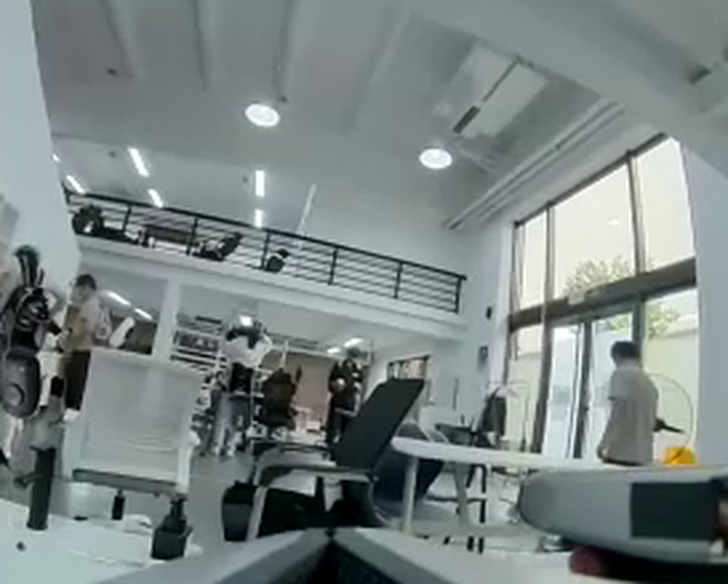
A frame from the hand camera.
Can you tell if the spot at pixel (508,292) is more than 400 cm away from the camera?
yes
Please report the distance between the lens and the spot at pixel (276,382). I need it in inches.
209.4 in
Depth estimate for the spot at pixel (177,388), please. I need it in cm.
139.4 cm
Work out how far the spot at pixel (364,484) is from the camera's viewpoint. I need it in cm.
116.5 cm
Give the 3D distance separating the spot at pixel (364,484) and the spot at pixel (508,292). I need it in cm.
557.3 cm
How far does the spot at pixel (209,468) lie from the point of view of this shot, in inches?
124.9 in
